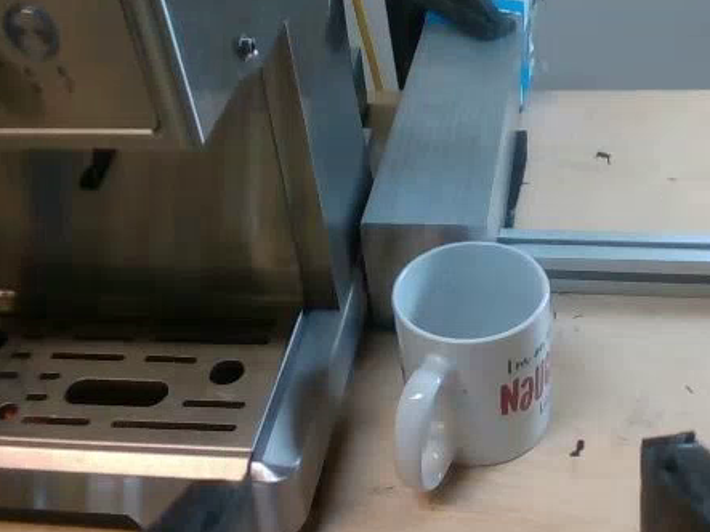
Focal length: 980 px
Between the white mug @ (473,350) and the aluminium block @ (438,149), the greater distance from the camera belongs to the aluminium block.
To grasp the white mug @ (473,350), the gripper must open about 76 mm.
Measured end to end, the white mug @ (473,350) is approximately 120 mm.
The distance from the rail @ (694,253) to the drip tray @ (85,382) is 369 mm.
The camera is separated from the drip tray @ (85,382) by 534 mm.
